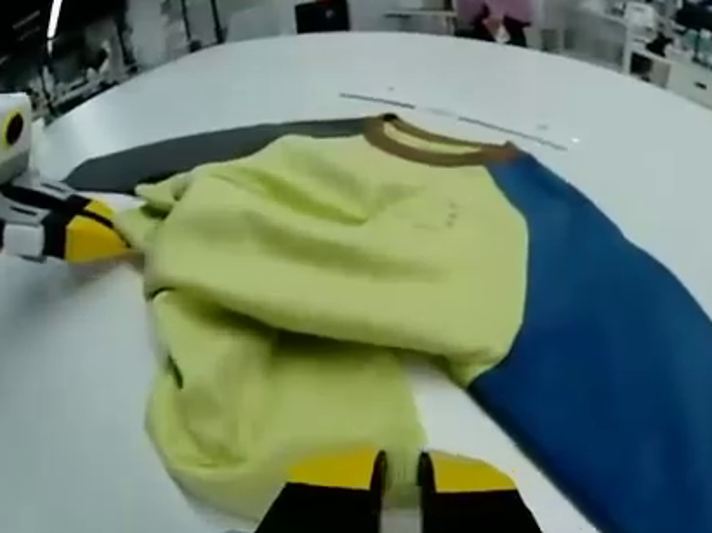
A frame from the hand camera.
(1) The spot at pixel column 580, row 486 — depth?
Solution: 3.7 inches.
(2) Depth reading at the spot at pixel column 594, row 70?
Solution: 19.6 inches.
(3) Determine whether the spot at pixel column 207, row 474 is positioned at a distance of less than 6.1 inches from the camera.
Solution: Yes.
(4) Do you think the spot at pixel column 165, row 54 or the spot at pixel column 351, row 51 is closer to the camera?
Solution: The spot at pixel column 351, row 51.
